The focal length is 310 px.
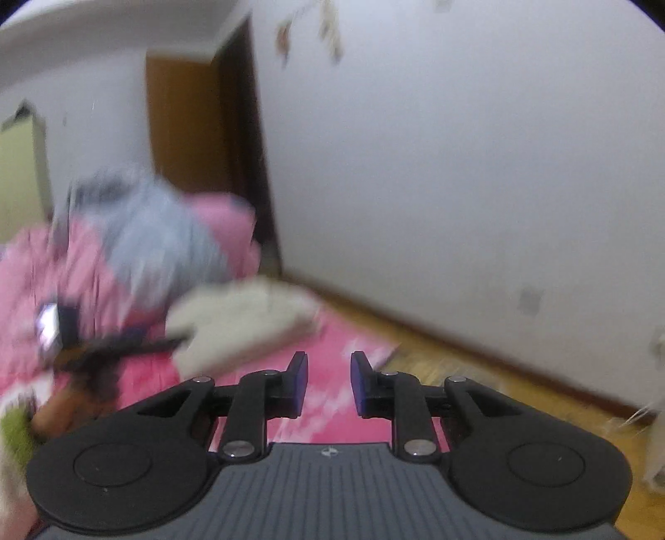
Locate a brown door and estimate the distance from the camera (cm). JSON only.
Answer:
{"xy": [186, 145], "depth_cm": 203.0}

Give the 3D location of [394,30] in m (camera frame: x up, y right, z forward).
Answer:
(0.970, 0.248, 0.870)

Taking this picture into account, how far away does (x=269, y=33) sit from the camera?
4.659 ft

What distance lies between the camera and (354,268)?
1.522 metres

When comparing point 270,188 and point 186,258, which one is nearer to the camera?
point 186,258

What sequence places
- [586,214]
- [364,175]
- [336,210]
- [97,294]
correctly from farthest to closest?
[336,210] > [364,175] > [586,214] > [97,294]

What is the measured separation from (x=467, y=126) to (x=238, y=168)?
1.986 metres

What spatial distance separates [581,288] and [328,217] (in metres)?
1.201

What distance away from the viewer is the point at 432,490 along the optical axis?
4.4 cm

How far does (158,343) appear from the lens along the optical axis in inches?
10.92

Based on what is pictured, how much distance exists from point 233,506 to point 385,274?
135.4cm

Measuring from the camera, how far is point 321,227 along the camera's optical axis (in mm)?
1634

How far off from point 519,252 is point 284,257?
4.945 feet

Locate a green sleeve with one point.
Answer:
(16, 427)

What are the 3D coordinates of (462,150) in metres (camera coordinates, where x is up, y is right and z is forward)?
(0.441, 0.437, 0.889)

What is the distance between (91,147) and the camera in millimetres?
1751

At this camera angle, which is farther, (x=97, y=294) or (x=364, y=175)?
(x=364, y=175)

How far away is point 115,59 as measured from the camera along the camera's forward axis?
159.4 centimetres

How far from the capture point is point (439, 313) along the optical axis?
1.188m
